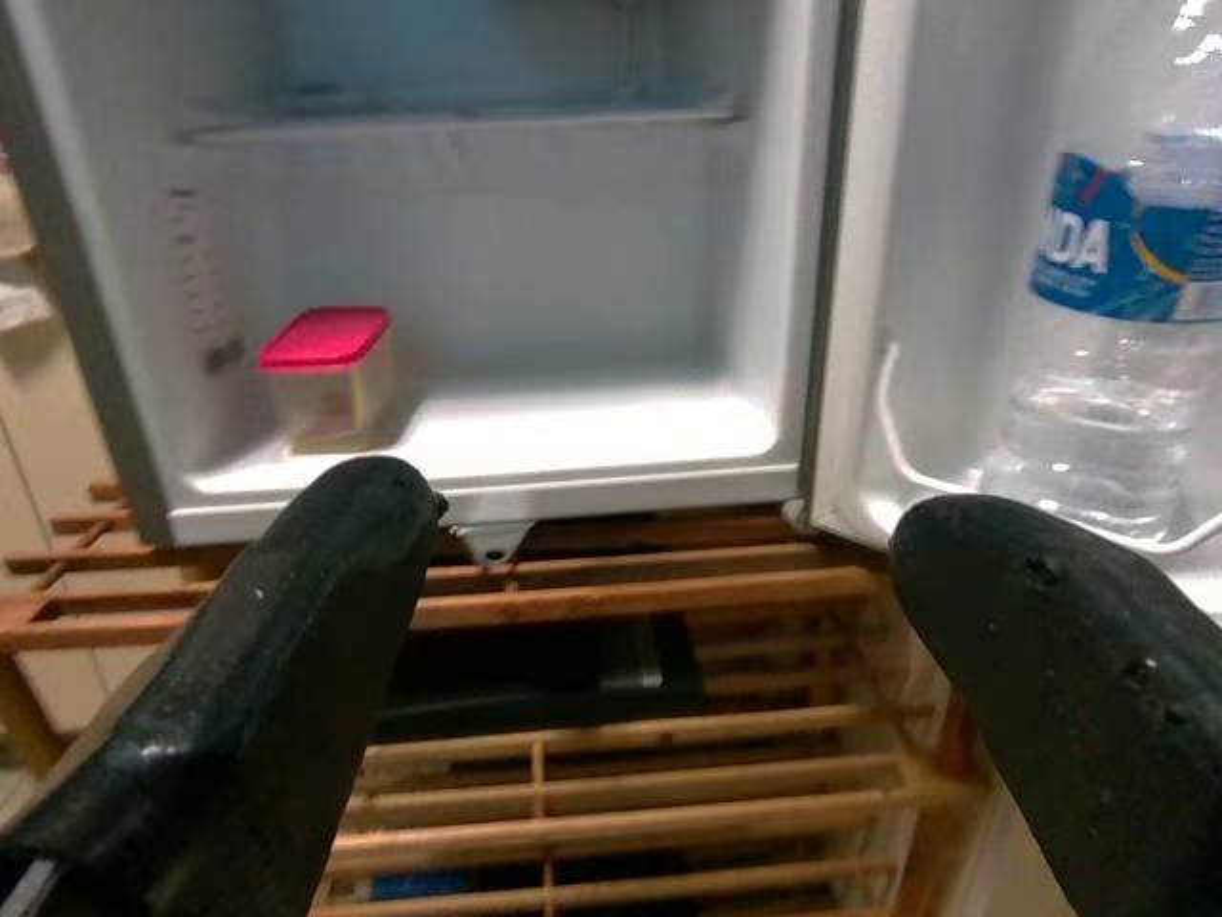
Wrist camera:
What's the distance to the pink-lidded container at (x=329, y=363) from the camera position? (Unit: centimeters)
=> It's 45.0 centimeters away.
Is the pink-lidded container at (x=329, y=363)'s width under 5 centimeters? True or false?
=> False.
